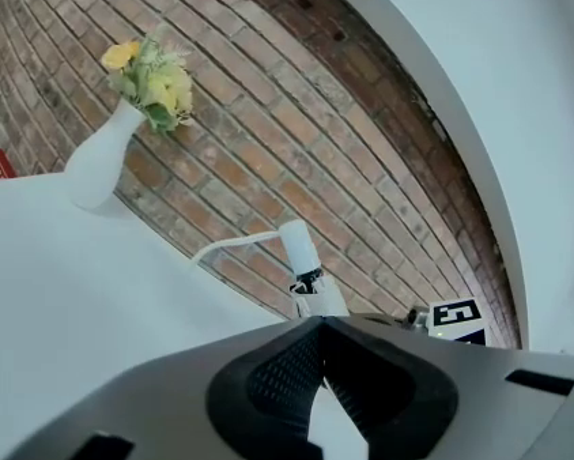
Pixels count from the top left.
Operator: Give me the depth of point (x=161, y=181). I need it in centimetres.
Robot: 41.0 centimetres.
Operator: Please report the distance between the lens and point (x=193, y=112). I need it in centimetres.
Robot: 37.8 centimetres.
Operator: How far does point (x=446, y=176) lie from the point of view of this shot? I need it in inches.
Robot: 18.7 inches.
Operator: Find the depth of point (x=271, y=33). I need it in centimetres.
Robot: 33.9 centimetres.
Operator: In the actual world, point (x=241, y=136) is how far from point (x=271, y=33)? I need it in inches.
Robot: 9.6 inches.
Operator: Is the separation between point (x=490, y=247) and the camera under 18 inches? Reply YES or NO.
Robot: NO.
